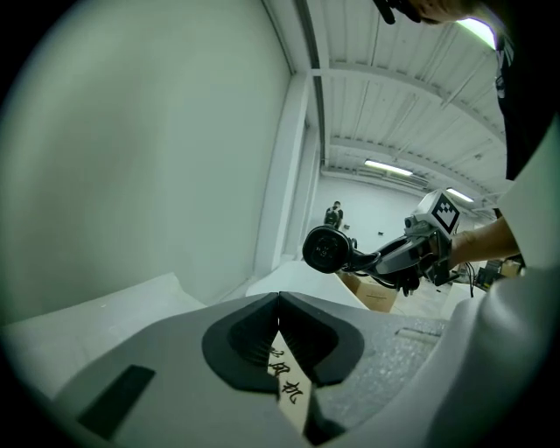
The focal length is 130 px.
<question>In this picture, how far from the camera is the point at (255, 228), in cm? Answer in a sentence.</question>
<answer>The estimated depth of the point at (255, 228) from the camera is 104.3 cm.</answer>
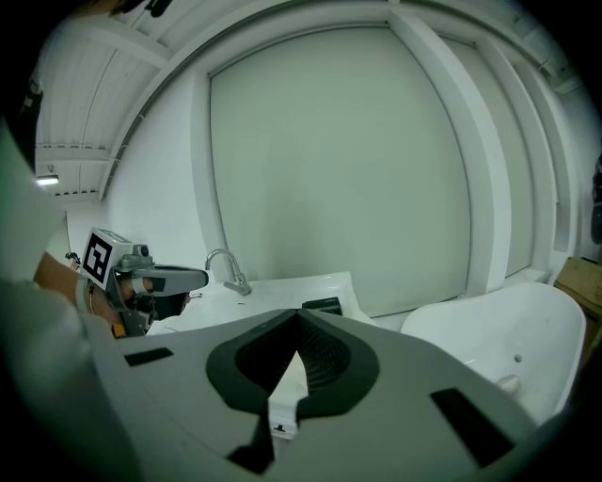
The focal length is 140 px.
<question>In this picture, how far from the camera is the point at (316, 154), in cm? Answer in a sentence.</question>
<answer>The estimated depth of the point at (316, 154) from the camera is 67.7 cm.</answer>
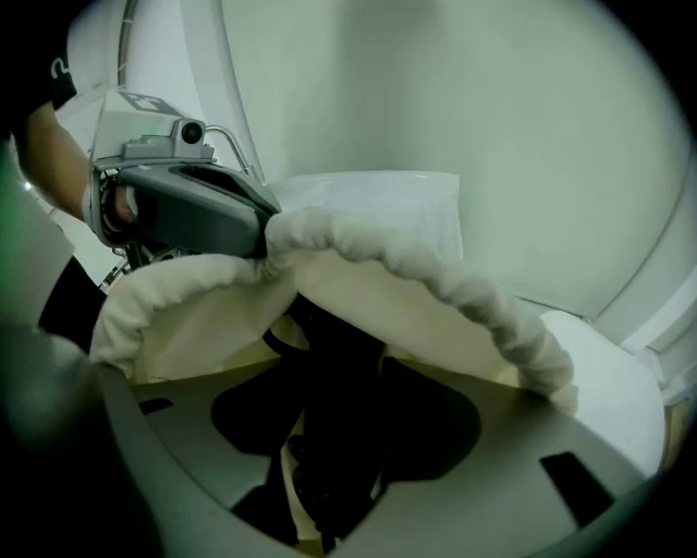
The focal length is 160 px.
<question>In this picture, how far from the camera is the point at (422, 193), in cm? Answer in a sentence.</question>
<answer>The estimated depth of the point at (422, 193) from the camera is 28.2 cm.</answer>
